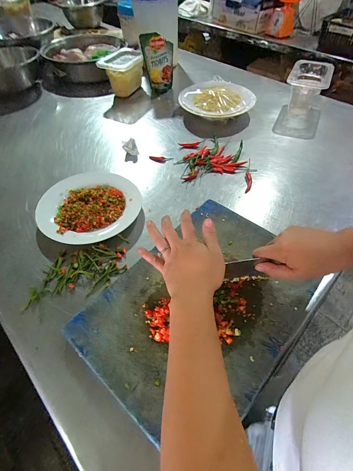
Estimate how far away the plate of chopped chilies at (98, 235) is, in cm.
49.2
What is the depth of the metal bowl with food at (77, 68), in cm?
95.2
